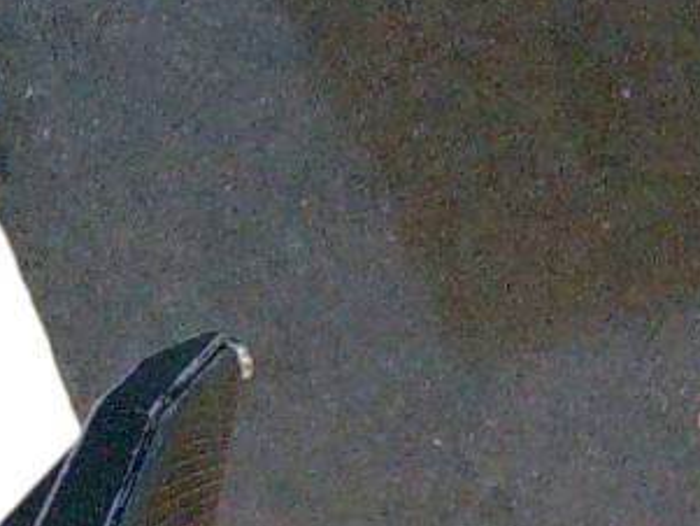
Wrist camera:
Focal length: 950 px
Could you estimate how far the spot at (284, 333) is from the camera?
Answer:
About 634 millimeters
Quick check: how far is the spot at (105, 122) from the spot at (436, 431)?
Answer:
About 290 millimeters
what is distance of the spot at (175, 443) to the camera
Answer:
About 89 millimeters
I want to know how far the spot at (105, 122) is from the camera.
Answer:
About 616 millimeters
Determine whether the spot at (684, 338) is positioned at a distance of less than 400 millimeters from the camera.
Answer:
Nope
